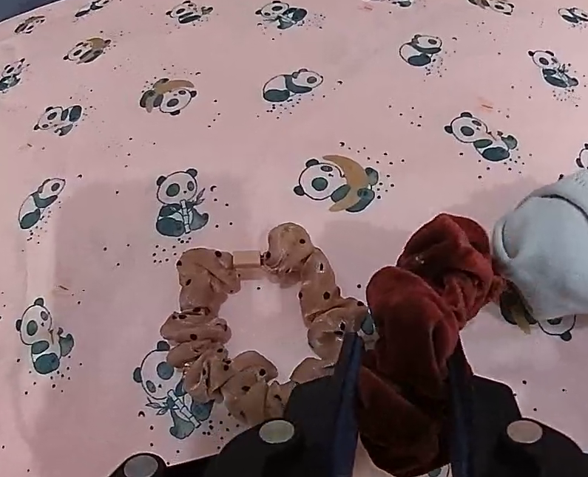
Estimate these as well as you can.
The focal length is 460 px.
Identify the one closer to the camera: the spot at pixel [117, 155] or the spot at pixel [244, 302].
(1) the spot at pixel [244, 302]
(2) the spot at pixel [117, 155]
1
Identify the one closer to the camera: the spot at pixel [567, 409] or the spot at pixel [133, 159].
(1) the spot at pixel [567, 409]
(2) the spot at pixel [133, 159]
1
Identify the one closer to the camera: the spot at pixel [568, 83] or the spot at pixel [572, 385].
(1) the spot at pixel [568, 83]
(2) the spot at pixel [572, 385]
2
Please report the distance between the lens and the spot at pixel [401, 66].
(1) 0.233 m
(2) 0.054 m
(3) 0.112 m
1
The spot at pixel [572, 385] from the spot at pixel [401, 66], distance?
(1) 0.183 m
(2) 0.100 m
(3) 0.335 m
1
